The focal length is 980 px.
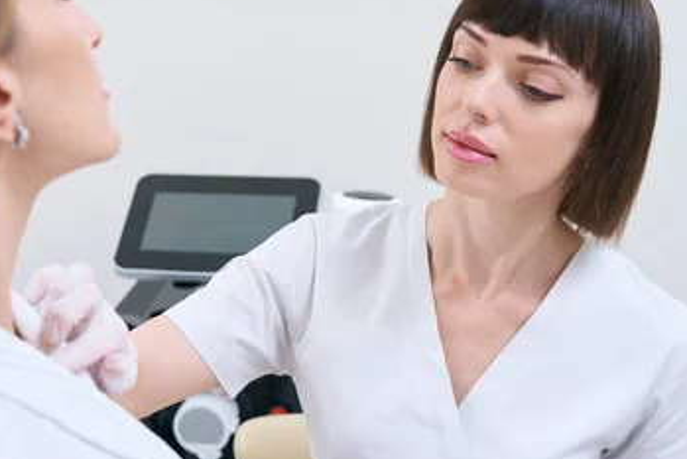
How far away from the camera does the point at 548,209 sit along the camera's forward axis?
104 centimetres

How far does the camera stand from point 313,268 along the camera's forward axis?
1063mm

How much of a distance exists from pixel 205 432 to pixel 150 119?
0.69 meters

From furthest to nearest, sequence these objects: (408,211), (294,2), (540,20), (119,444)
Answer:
(294,2)
(408,211)
(540,20)
(119,444)

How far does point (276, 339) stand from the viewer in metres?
1.06

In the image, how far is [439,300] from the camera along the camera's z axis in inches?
41.4

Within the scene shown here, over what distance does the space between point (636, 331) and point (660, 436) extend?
11 centimetres

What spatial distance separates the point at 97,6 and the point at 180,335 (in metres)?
0.94

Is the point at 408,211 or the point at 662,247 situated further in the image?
the point at 662,247

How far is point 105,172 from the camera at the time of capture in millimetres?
1824

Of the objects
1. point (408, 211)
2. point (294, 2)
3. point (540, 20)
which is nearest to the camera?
point (540, 20)

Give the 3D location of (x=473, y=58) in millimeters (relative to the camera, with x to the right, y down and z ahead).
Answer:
(126, -167, 983)

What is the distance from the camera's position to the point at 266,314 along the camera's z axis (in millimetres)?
1050

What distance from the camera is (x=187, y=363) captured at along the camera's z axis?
3.31ft

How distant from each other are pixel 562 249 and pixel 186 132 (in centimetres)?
92

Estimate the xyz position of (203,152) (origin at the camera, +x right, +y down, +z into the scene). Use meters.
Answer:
(-0.26, -0.14, 1.81)

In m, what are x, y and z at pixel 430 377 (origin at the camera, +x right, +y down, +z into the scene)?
(0.09, 0.15, 0.99)

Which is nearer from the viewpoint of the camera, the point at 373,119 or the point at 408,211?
the point at 408,211

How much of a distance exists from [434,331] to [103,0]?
1045mm

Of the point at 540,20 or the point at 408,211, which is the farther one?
the point at 408,211

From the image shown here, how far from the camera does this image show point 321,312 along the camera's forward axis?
104cm

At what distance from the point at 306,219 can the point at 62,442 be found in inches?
23.3

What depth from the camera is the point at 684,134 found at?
173 centimetres
